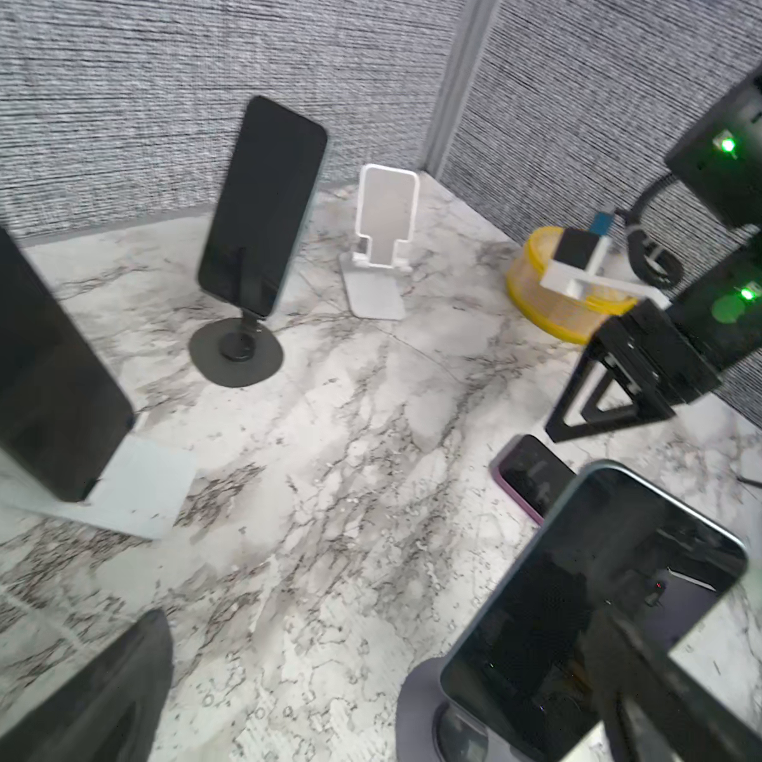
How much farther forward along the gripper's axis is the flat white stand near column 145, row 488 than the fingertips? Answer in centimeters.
Along the tool axis, the flat white stand near column 145, row 488 sits beyond the tool tip by 18.0 cm.
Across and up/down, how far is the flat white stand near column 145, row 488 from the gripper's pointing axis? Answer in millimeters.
The in-plane displacement from the gripper axis to the flat white stand near column 145, row 488 amounts to 162 mm left and 104 mm down.
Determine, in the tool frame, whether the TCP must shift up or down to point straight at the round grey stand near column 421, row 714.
For pointing at the round grey stand near column 421, row 714, the required vertical shift in the gripper's frame is down.
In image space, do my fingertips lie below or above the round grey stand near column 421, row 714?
In the picture, the fingertips are above the round grey stand near column 421, row 714.
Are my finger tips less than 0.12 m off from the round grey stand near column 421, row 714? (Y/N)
N
